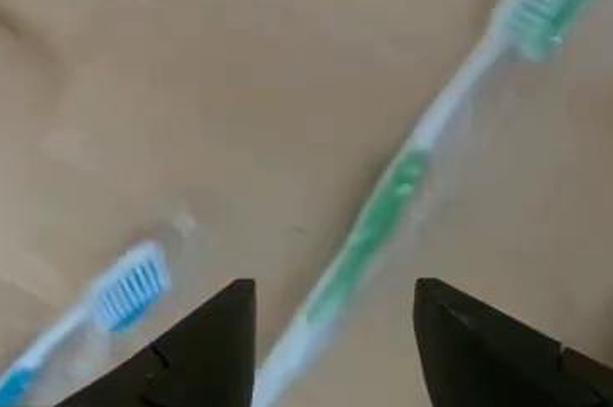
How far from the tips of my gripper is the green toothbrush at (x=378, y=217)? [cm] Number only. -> 6.7
